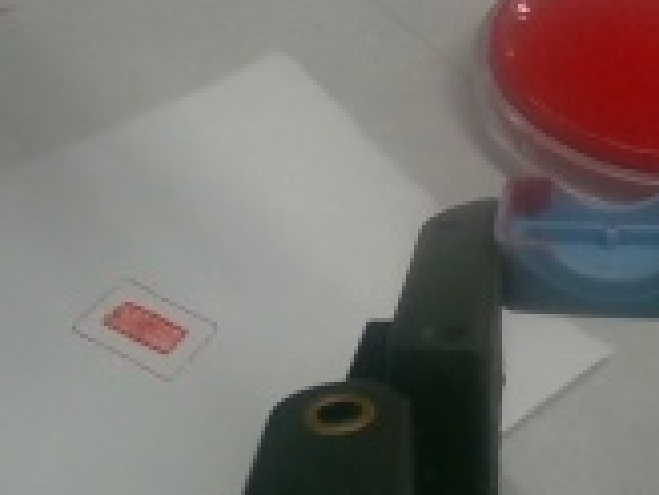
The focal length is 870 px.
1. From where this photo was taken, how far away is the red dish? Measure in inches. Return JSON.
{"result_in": 7.4}
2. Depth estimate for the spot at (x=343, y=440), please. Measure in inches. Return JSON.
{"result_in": 2.6}
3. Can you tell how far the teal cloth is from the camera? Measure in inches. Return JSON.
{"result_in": null}
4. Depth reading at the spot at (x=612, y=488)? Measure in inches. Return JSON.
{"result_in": 5.4}
